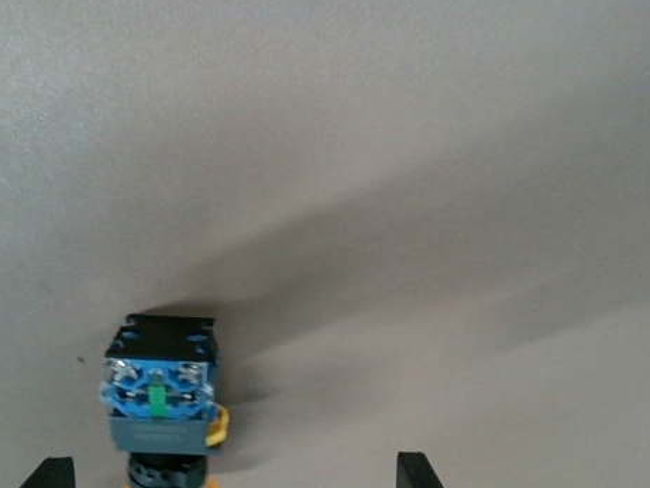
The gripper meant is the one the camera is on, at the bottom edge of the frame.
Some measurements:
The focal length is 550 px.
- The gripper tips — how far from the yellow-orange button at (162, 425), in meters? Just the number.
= 0.034
